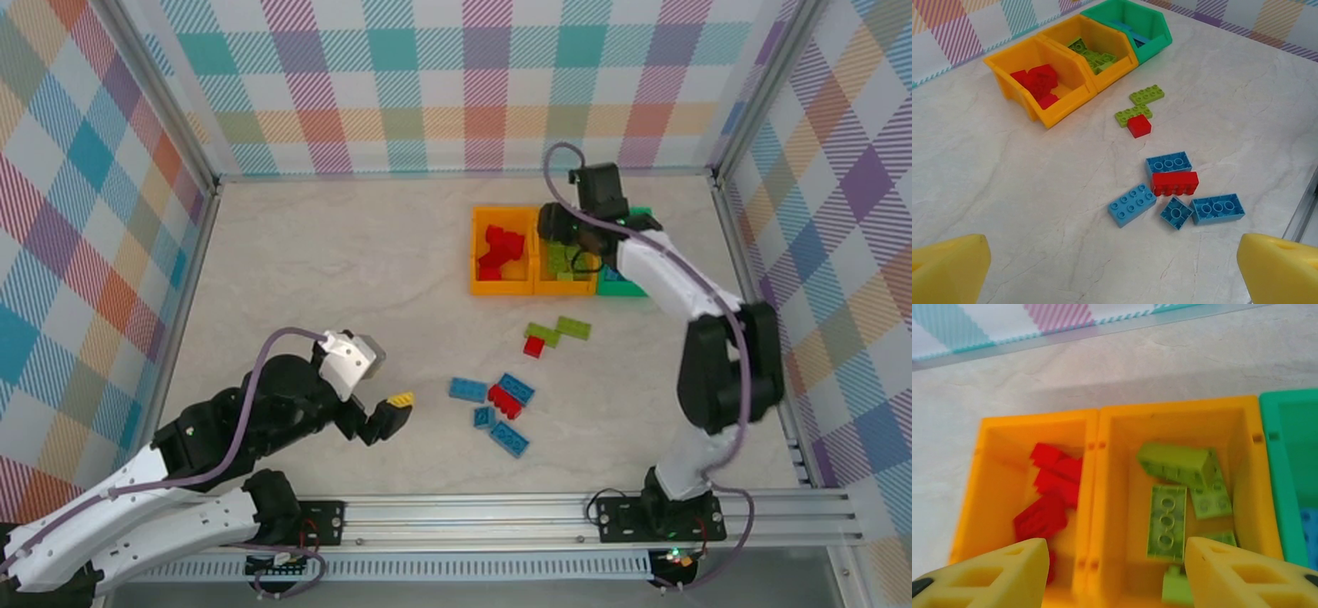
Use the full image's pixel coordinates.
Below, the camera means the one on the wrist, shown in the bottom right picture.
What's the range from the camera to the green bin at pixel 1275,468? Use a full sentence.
The range from the camera to the green bin at pixel 1275,468 is 16.0cm.
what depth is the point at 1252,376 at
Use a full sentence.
The z-distance from the camera to the point at 1252,376 is 26.4cm.
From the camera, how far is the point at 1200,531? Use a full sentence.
The depth of the point at 1200,531 is 22.4cm.
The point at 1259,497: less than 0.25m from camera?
yes
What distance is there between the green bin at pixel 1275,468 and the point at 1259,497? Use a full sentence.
The direct distance between the green bin at pixel 1275,468 and the point at 1259,497 works out to 2.2cm.
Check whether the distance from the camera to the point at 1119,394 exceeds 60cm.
no
